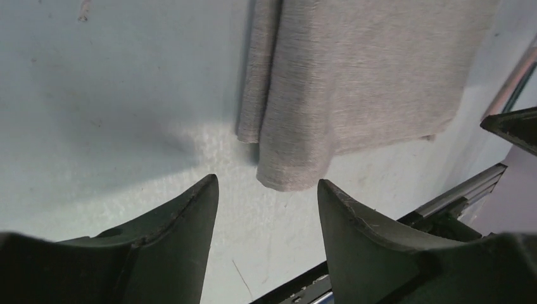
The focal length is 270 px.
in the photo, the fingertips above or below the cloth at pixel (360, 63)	below
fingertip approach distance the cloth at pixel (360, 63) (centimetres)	9.5
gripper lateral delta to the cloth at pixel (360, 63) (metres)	right: 0.068
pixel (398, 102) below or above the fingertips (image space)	above
